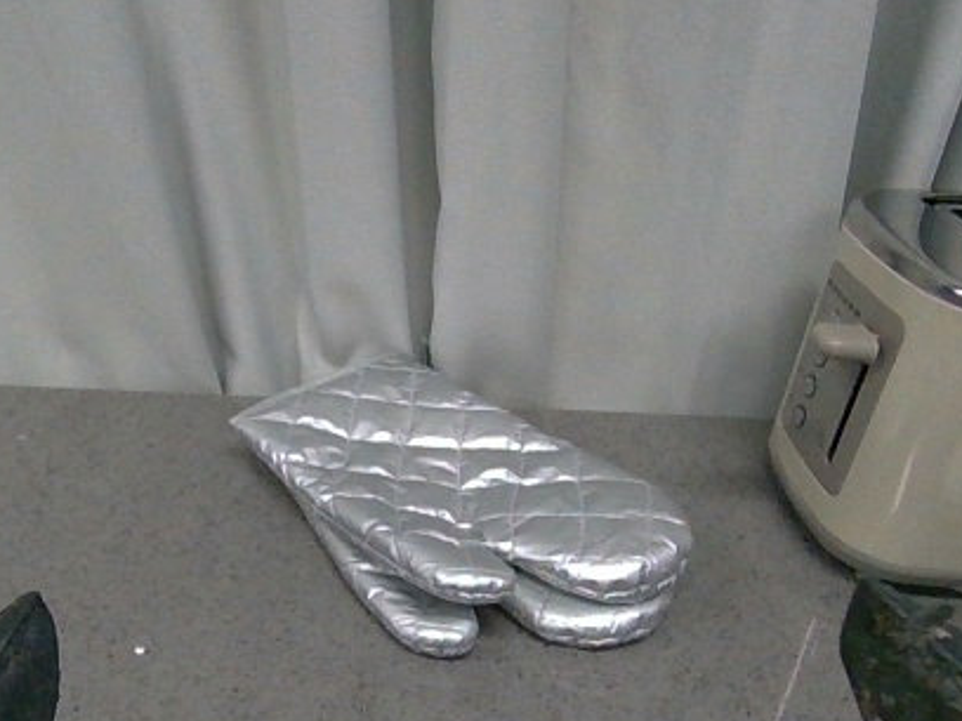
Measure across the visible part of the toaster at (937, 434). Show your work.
Physical size ≈ 22.4 cm
Endpoints: (937, 196), (937, 583)
Size in pixels = 583 − 196 = 387 px
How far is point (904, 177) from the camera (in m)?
0.596
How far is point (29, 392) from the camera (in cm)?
71.7
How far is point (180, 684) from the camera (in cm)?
47.2
